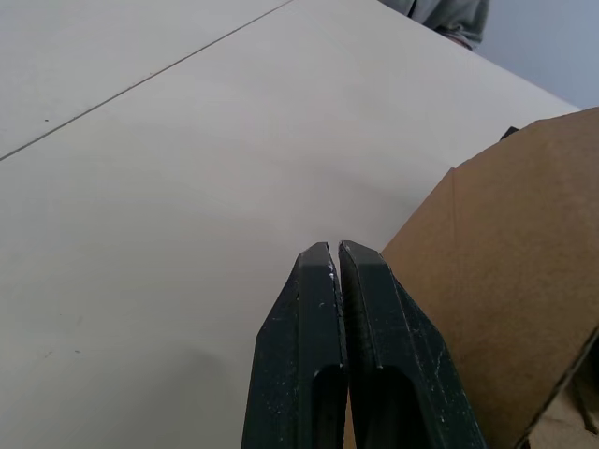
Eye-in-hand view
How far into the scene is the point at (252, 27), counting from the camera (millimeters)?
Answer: The z-distance from the camera to the point at (252, 27) is 321 mm.
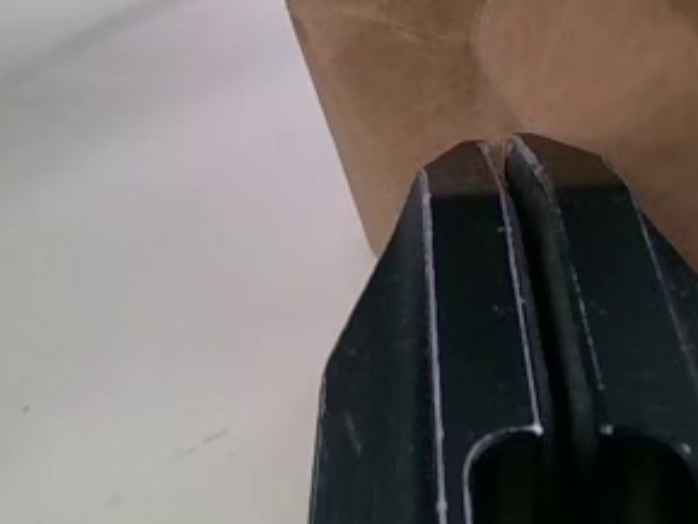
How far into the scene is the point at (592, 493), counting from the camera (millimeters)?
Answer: The z-distance from the camera to the point at (592, 493) is 62 mm.
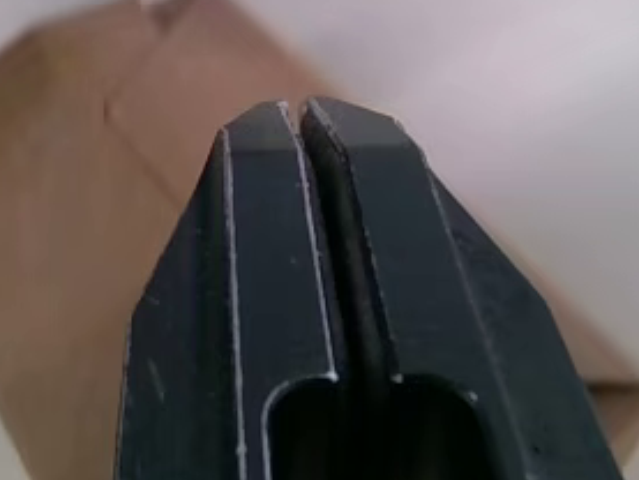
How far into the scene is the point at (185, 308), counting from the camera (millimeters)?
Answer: The z-distance from the camera to the point at (185, 308) is 66 mm.
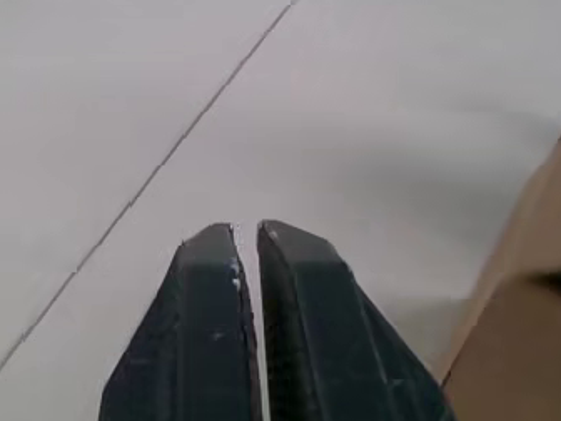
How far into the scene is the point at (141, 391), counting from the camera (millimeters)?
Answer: The z-distance from the camera to the point at (141, 391) is 64 mm.
